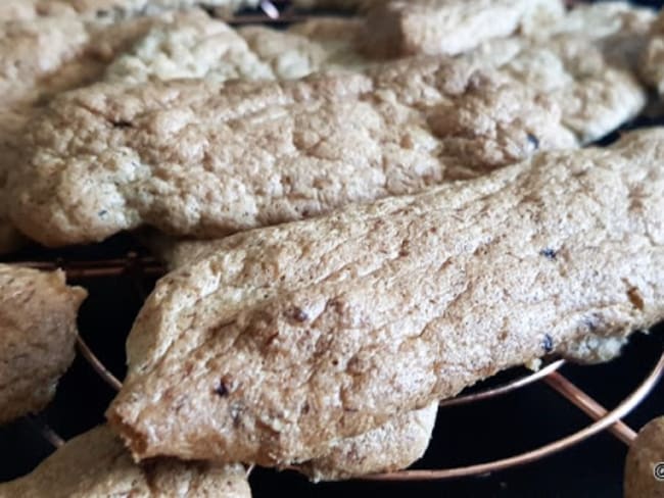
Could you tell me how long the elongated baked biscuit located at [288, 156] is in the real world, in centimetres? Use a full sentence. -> The actual length of the elongated baked biscuit located at [288, 156] is close to 9.3 centimeters.
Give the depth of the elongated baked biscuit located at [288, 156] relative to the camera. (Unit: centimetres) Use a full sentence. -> The range from the camera to the elongated baked biscuit located at [288, 156] is 20.9 centimeters.
